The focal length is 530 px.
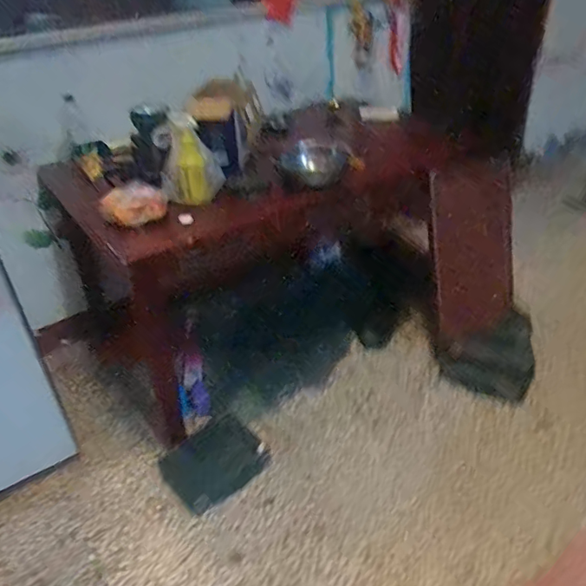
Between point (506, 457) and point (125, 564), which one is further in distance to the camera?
point (506, 457)

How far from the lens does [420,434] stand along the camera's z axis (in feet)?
5.456

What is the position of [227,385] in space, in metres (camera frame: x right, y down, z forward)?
(-0.220, 0.310, 1.789)

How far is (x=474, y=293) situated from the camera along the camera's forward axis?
193.0 cm

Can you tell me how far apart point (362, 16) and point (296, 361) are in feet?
4.314

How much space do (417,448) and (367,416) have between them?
7.27 inches

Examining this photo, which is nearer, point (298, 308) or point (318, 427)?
point (318, 427)

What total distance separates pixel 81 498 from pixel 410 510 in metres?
0.898

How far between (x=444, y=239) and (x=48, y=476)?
57.11 inches

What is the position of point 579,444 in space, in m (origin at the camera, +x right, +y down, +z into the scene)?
(0.865, 0.457, 1.613)

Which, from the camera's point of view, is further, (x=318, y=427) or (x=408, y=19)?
(x=408, y=19)

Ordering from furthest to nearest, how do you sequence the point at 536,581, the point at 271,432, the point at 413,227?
the point at 413,227 > the point at 271,432 > the point at 536,581

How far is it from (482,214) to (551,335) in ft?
1.822

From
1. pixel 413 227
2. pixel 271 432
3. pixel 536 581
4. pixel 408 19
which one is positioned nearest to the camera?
pixel 536 581

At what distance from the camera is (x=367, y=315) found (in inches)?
77.71

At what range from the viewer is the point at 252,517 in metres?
1.419

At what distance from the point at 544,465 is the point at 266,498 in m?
0.817

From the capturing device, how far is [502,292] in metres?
1.948

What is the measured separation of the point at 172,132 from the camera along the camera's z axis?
1.350 metres

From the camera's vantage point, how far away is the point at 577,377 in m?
1.826

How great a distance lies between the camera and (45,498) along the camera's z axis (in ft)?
4.700

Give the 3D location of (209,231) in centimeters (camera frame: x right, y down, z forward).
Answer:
(-24.4, -18.1, 156.4)

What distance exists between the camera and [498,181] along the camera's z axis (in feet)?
6.133
